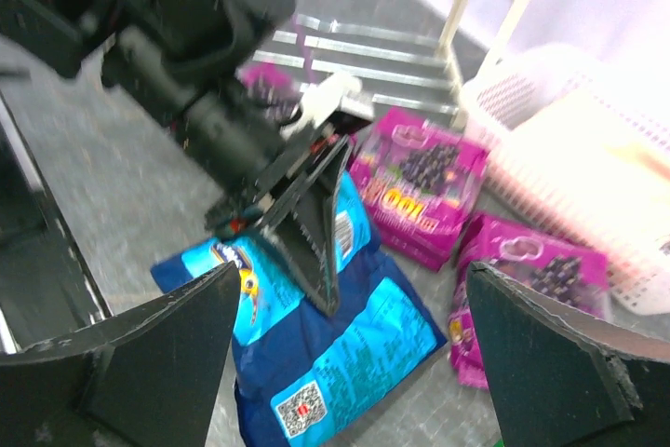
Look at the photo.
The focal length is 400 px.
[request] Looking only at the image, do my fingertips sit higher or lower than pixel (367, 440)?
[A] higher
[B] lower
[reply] A
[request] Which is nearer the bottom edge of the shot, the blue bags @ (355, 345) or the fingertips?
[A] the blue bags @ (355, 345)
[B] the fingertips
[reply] A
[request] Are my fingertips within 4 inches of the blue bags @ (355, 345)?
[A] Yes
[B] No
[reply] B
